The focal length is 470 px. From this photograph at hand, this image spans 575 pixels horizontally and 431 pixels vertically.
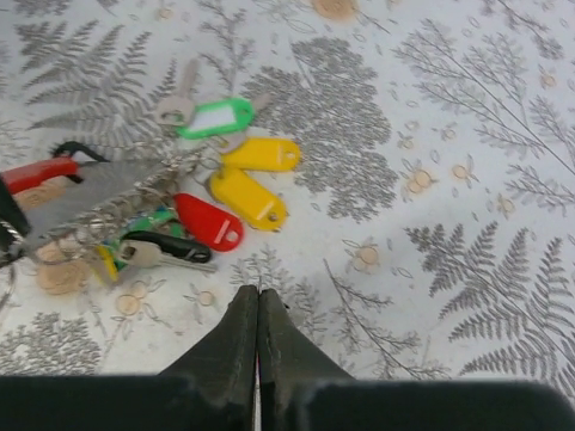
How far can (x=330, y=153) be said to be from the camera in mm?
286

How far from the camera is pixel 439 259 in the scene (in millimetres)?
266

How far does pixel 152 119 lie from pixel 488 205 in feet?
0.679

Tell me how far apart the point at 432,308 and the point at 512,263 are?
55mm

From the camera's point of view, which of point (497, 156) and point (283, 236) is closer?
point (283, 236)

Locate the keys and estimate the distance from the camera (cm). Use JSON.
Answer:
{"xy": [234, 195], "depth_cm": 26.6}

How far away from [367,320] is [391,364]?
25mm

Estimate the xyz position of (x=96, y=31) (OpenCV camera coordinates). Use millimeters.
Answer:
(-126, -122, 307)

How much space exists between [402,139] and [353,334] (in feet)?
0.407

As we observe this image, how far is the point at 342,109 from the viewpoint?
29.8 cm

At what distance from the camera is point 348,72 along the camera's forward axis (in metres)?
0.308

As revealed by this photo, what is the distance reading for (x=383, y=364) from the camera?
24.2 centimetres

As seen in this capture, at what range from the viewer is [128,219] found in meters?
0.209

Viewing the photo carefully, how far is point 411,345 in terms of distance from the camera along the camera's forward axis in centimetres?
24.7

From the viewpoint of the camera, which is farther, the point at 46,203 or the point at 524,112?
the point at 524,112

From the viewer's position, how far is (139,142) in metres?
0.279

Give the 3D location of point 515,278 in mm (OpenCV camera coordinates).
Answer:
(127, 35, 265)

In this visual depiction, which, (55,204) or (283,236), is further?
(283,236)
